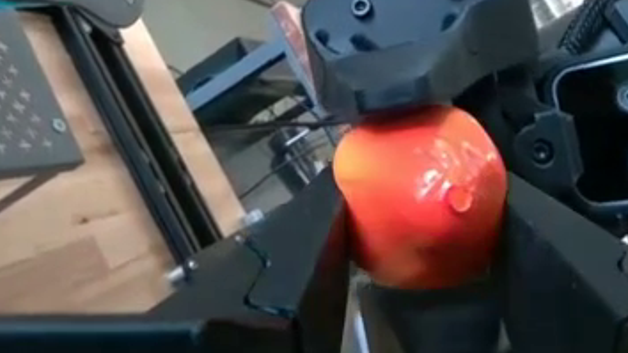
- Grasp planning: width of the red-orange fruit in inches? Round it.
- approx. 1 inch
